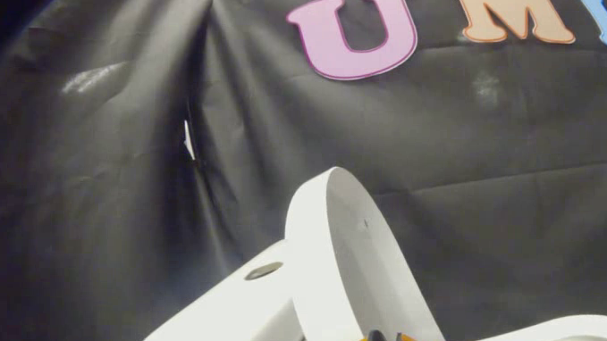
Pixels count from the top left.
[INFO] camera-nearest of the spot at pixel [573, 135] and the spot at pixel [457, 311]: the spot at pixel [573, 135]
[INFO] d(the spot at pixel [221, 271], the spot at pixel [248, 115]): 446 millimeters
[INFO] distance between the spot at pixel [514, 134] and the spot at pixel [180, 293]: 879 millimeters
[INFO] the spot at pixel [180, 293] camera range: 580 millimeters
